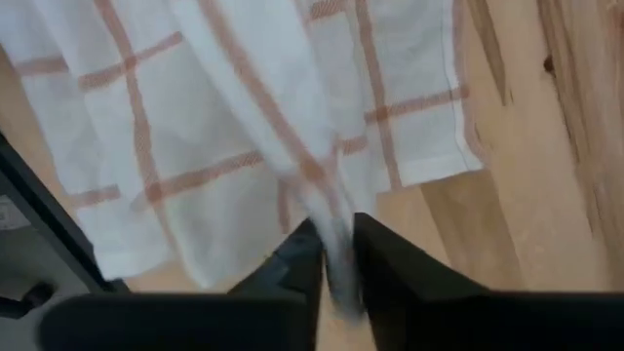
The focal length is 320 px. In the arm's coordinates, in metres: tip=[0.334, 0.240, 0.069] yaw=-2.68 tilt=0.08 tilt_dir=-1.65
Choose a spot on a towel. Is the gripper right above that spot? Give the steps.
Towel: at (327, 211)
Spot straight below the gripper: (339, 229)
Error right in the image ≈ -0.005 m
Error up in the image ≈ 0.010 m
Image right, in the arm's axes = (cos(yaw), sin(yaw)) = (cos(-2.68), sin(-2.68)) = (-0.895, -0.445)
Image up, in the arm's axes = (-sin(yaw), cos(yaw)) = (0.445, -0.895)
Move = error right × image right + error up × image up = -0.005 × (-0.895, -0.445) + 0.010 × (0.445, -0.895) = (0.009, -0.007) m
New position = tip + move = (0.334, 0.240) + (0.009, -0.007) = (0.343, 0.233) m
Length of the move = √(0.009² + (-0.007)²) = 0.011 m
Lined up (within 0.02 m)? 0.011 < 0.02, so yes
